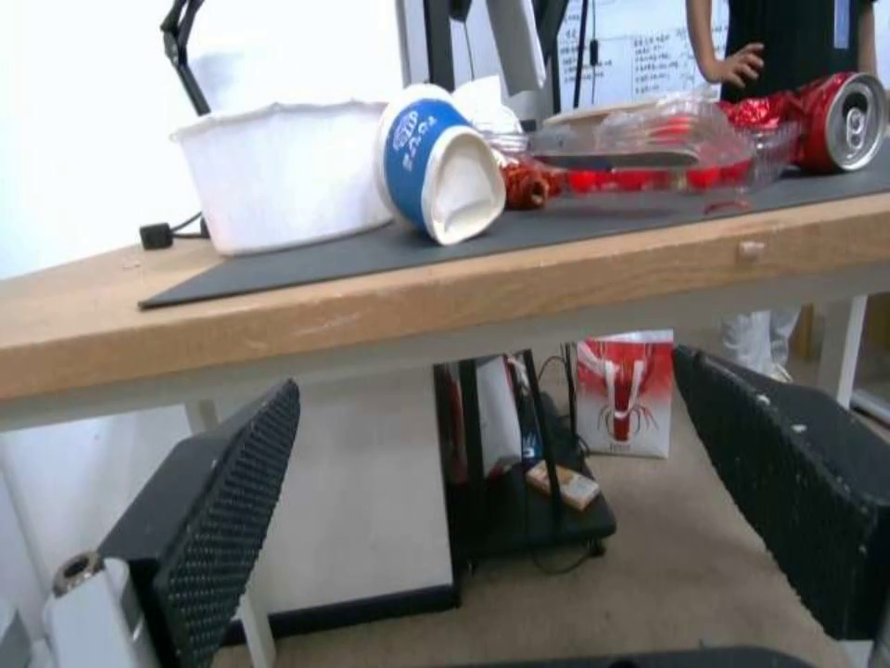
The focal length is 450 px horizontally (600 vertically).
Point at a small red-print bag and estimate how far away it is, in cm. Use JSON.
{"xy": [626, 393], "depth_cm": 140.6}
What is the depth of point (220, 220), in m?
0.39
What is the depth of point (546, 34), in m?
1.29
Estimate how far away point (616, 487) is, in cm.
134.7
